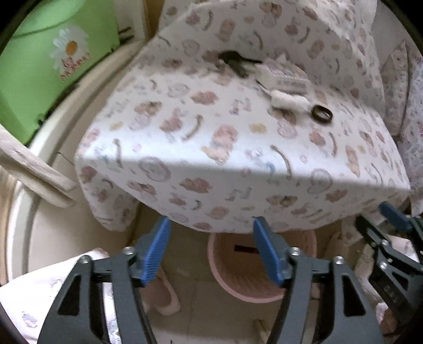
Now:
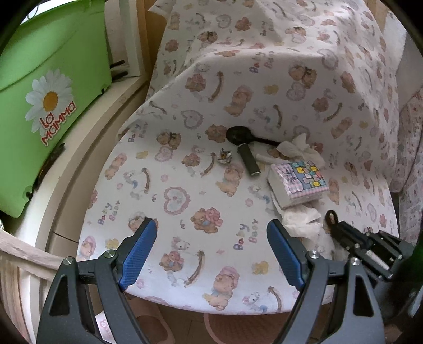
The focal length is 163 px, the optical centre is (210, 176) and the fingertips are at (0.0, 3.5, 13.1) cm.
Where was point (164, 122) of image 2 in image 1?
[168, 53]
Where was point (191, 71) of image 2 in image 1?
[188, 13]
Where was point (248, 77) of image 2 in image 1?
[230, 12]
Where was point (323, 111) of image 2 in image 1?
[295, 34]
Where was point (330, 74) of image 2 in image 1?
[292, 7]
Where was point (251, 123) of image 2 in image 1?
[237, 47]
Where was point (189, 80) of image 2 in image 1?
[187, 18]
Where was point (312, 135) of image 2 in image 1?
[291, 56]
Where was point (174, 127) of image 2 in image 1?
[176, 56]
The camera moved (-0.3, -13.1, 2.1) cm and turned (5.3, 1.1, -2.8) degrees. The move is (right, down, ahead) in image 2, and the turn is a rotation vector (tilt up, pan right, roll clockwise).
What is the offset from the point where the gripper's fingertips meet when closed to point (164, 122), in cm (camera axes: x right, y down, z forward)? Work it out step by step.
In image 1: (168, 53)
Lens distortion: too large to triangulate
Depth: about 22.9 cm
Right of the camera: about -6.9 cm
Down from the camera: about -8.2 cm
Offset = (right, down, depth) - fingertips = (-6.9, -8.2, 22.9) - (0.0, 3.5, 13.1) = (-6.9, -11.7, 9.8) cm
Between the fingers? no
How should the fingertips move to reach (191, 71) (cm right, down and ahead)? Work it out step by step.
In image 1: (188, 13)
Lens distortion: too large to triangulate
Depth: about 16.6 cm
Right of the camera: about -2.4 cm
Down from the camera: about -12.7 cm
Offset = (right, down, depth) - fingertips = (-2.4, -12.7, 16.6) - (0.0, 3.5, 13.1) = (-2.4, -16.2, 3.5) cm
Between the fingers? no
